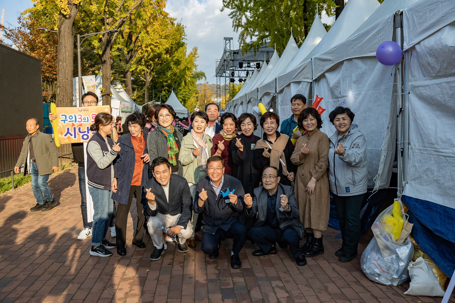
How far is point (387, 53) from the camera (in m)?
3.44
